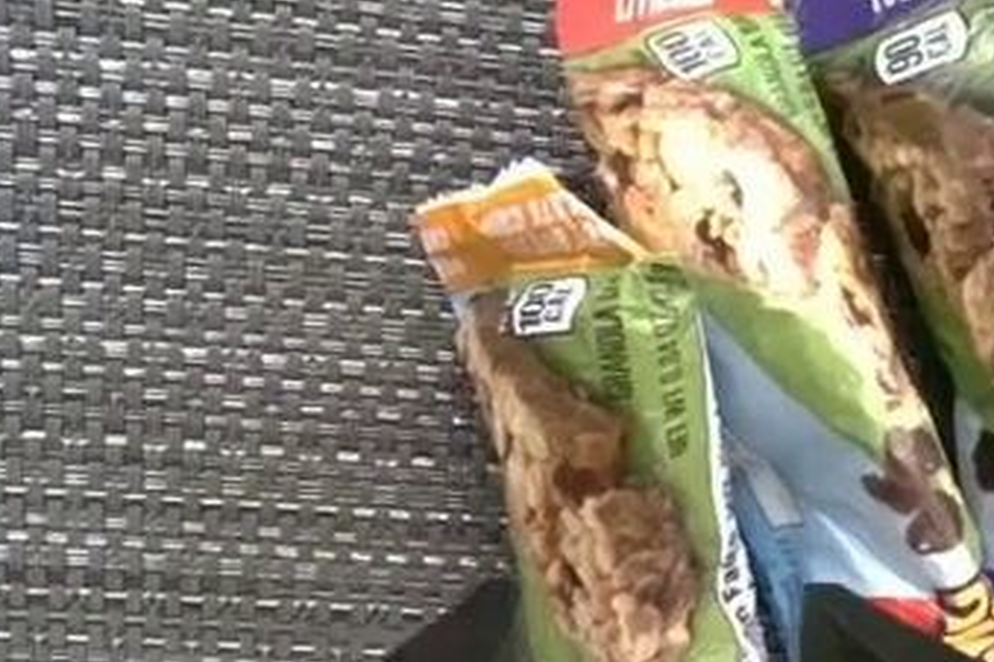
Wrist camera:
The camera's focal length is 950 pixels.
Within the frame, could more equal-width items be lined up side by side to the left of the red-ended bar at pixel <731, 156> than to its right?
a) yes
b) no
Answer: a
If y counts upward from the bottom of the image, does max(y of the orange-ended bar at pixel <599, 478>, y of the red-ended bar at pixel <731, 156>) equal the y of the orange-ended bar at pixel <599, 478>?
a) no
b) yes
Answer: a
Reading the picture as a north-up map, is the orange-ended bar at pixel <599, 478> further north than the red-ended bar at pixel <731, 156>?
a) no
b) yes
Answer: a
